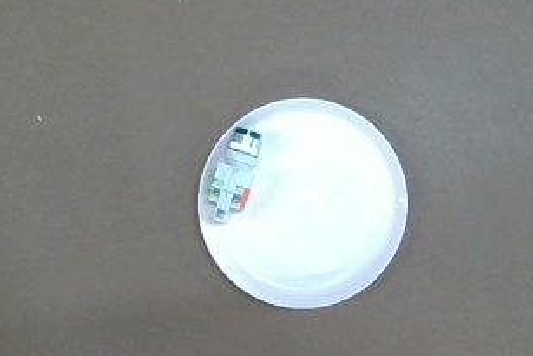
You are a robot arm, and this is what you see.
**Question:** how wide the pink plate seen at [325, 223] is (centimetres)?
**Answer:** The breadth of the pink plate seen at [325, 223] is about 18.5 centimetres.

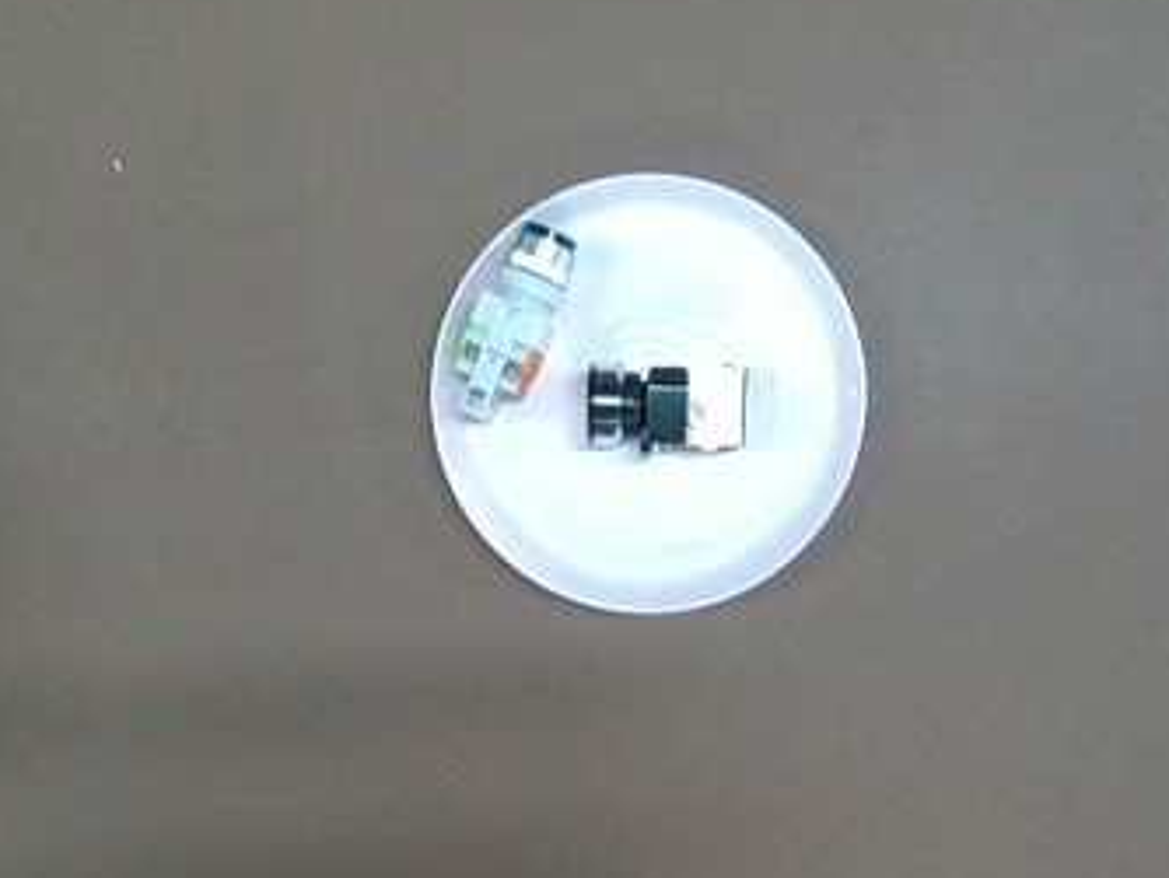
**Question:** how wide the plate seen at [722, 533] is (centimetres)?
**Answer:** The breadth of the plate seen at [722, 533] is about 18.4 centimetres.

